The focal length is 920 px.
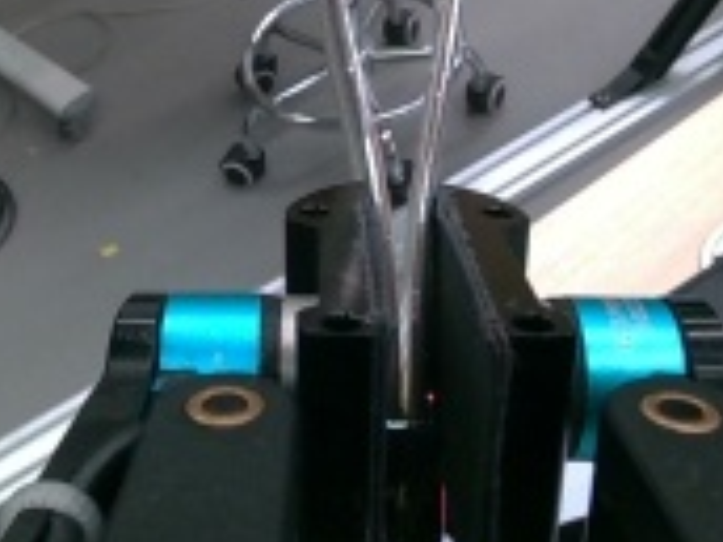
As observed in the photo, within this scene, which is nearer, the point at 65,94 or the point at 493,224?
the point at 493,224

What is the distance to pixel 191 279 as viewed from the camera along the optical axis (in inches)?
48.59

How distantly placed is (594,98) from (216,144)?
57.1 cm

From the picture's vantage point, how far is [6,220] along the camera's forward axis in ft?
4.374

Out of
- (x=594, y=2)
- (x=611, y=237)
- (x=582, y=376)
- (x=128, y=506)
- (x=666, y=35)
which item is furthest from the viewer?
(x=594, y=2)

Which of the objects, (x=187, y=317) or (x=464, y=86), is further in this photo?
(x=464, y=86)

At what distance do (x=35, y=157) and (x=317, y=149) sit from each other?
0.456m

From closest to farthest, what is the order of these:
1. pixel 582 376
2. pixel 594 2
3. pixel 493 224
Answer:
pixel 582 376 < pixel 493 224 < pixel 594 2

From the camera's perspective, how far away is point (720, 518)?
62 mm

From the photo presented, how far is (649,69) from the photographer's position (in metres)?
1.329

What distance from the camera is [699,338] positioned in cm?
8.5

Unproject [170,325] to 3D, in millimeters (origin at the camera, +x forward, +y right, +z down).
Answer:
(88, -19, 5)

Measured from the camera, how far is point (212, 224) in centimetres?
128.9

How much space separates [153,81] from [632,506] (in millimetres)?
1518

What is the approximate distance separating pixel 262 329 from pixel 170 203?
126.7cm

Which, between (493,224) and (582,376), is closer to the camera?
(582,376)

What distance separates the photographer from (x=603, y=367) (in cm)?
8.3

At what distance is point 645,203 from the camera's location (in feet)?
1.390

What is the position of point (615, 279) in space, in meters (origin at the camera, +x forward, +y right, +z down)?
(0.400, 0.108, 0.003)

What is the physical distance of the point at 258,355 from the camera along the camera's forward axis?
0.286 feet

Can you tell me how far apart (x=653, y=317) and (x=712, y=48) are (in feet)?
4.735

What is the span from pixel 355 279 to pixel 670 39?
133.3 centimetres

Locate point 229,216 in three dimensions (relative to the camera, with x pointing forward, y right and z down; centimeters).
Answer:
(129.6, -19.1, -7.9)
